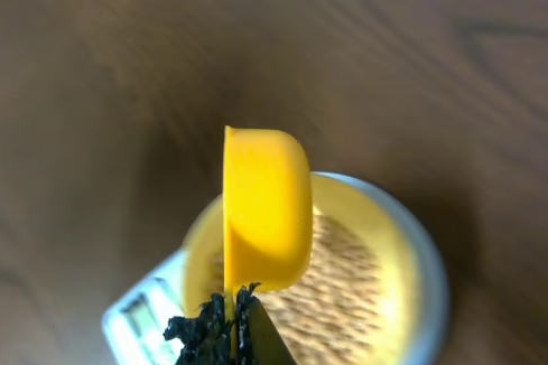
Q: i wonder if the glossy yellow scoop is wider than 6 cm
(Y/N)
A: N.
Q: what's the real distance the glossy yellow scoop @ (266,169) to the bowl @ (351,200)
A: 9.7 cm.
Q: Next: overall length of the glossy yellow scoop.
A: 5.4 cm.
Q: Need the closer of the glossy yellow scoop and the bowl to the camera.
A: The glossy yellow scoop.
